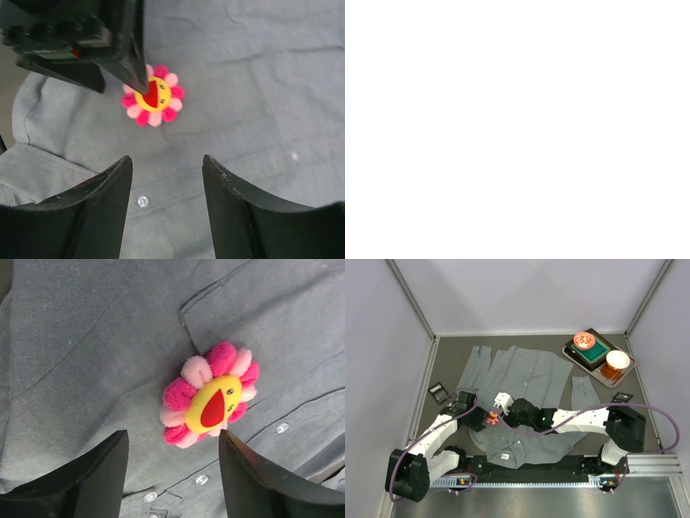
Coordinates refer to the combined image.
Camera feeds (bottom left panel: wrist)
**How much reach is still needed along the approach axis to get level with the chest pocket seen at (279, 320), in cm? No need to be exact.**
6

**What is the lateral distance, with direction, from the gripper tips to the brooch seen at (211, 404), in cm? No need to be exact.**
right 2

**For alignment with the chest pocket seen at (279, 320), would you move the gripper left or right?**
right

